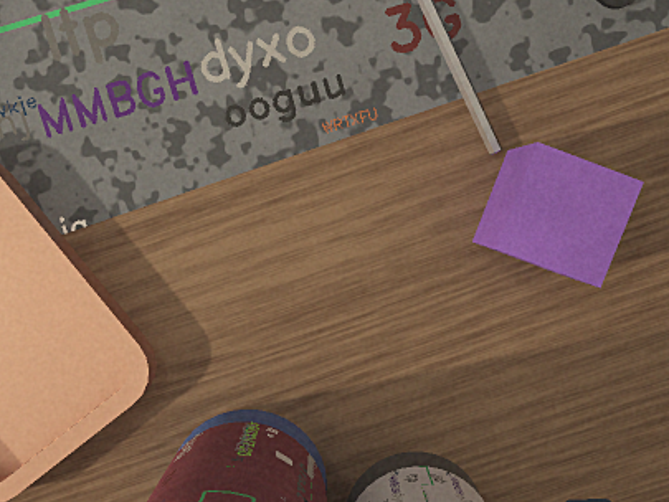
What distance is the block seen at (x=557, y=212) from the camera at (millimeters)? 219
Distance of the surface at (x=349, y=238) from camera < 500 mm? Yes.
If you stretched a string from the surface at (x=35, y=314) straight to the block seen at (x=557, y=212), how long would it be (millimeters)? 196
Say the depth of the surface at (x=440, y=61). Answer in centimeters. 25.2
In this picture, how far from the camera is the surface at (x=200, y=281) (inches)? 10.2
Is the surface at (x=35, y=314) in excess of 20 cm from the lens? Yes.
